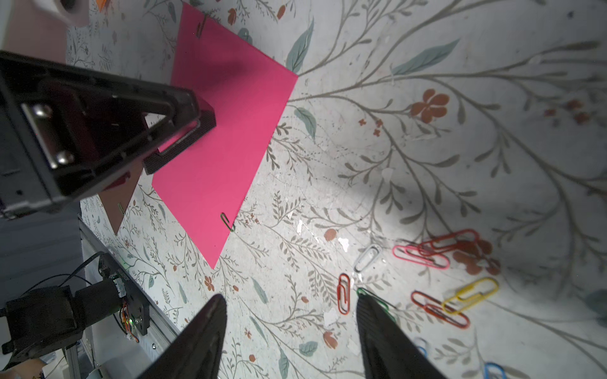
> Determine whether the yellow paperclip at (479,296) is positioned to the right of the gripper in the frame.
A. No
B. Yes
B.
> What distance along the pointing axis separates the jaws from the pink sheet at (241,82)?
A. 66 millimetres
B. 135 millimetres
B.
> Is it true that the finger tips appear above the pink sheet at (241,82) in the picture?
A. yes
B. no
B.
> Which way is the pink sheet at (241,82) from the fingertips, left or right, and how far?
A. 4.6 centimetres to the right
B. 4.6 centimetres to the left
B.
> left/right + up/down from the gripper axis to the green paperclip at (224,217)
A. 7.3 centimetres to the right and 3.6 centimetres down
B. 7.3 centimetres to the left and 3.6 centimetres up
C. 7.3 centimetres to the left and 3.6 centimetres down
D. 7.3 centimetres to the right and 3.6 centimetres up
C.
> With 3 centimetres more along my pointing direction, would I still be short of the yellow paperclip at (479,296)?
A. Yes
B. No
B.
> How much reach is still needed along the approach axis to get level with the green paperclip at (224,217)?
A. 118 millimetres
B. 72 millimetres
A.
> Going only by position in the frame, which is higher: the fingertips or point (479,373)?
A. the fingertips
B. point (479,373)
A.
